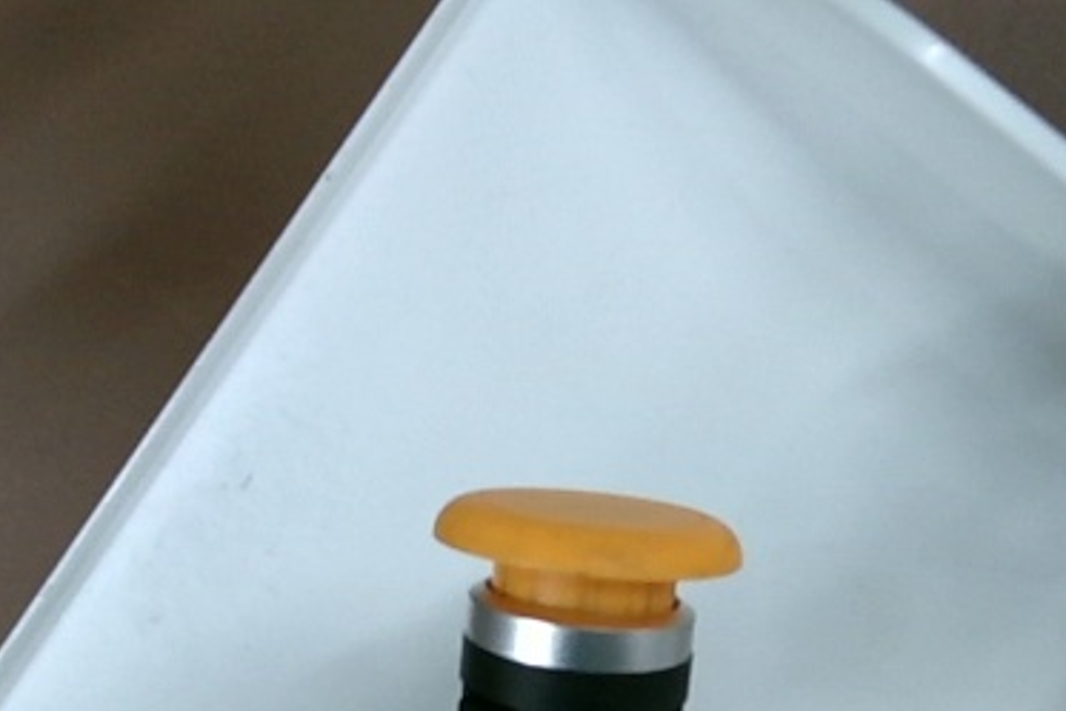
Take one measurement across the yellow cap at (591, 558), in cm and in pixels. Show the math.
True size ≈ 3.6 cm
Edges: (459, 549), (736, 569)
Size in the image = √((736 - 459)² + (569 - 549)²) = 278 px
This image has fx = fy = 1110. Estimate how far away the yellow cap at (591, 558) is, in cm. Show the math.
Depth = focal length × true size / size in the image = 1110 × 3.6 / 278 = 14.4 cm
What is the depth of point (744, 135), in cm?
22.7
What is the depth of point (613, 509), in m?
0.154
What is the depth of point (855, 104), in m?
0.213
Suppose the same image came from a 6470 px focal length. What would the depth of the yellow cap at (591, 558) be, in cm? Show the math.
Depth = focal length × true size / size in the image = 6470 × 3.6 / 278 = 83.8 cm
